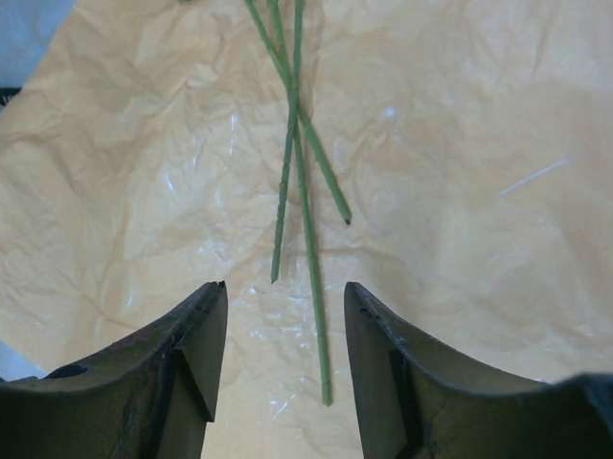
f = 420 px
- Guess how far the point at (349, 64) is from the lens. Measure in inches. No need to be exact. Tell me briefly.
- Measured from the camera, the point at (349, 64) is 11 inches away.
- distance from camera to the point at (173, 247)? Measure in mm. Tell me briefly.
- The point at (173, 247) is at a depth of 314 millimetres.
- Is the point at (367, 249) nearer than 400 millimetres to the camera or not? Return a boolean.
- True
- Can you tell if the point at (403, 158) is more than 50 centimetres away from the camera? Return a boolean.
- False
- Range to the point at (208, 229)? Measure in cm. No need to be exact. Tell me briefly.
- The camera is separated from the point at (208, 229) by 30 centimetres.
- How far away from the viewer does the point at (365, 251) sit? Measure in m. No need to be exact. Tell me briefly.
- From the viewpoint of this photo, the point at (365, 251) is 0.26 metres away.
